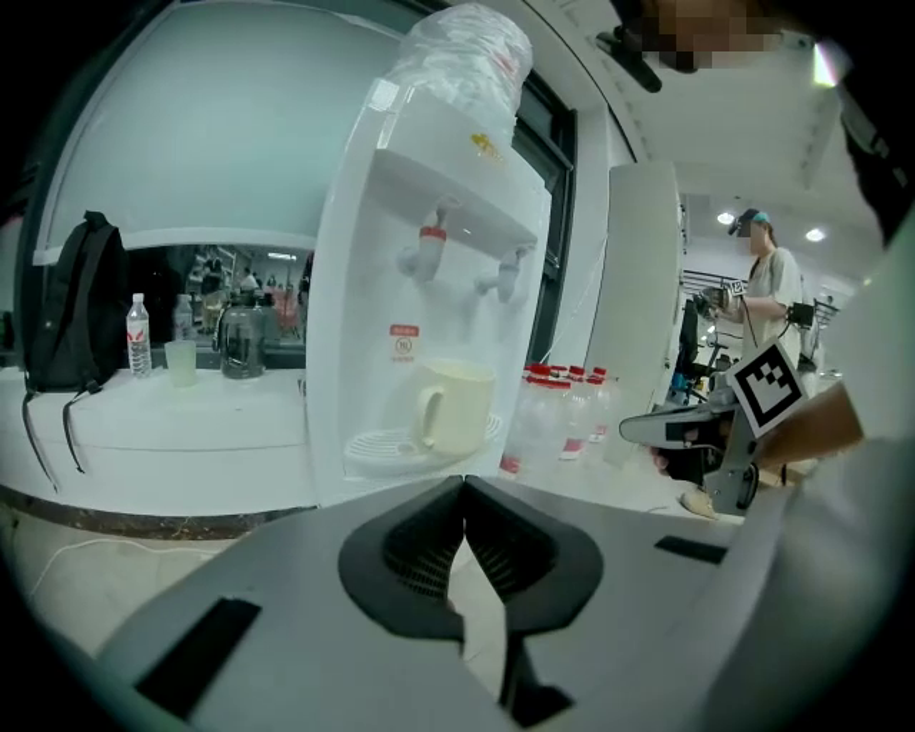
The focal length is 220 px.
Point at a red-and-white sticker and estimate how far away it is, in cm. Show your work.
Position in the image: (405, 345)
Opposite edges: (402, 361), (405, 325)
Size in pixels = √((405 - 402)² + (361 - 325)²) = 36 px
True size ≈ 4.1 cm
Depth = focal length · true size / size in pixels = 220 · 4.1 / 36 = 25.1 cm
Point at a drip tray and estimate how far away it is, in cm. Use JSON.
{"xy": [375, 451], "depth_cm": 20.6}
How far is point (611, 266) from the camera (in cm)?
104.8
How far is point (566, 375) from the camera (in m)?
0.853
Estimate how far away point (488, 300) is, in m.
0.299
